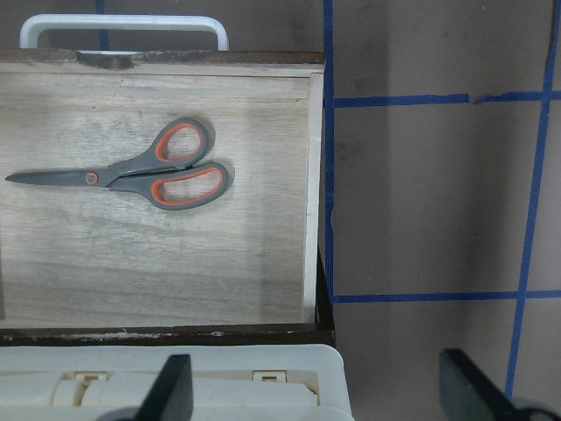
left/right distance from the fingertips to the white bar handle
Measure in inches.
8.1 inches to the left, roughly.
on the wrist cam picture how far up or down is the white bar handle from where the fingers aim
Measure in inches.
Target offset 7.4 inches up.
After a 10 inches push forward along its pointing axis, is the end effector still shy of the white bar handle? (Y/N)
N
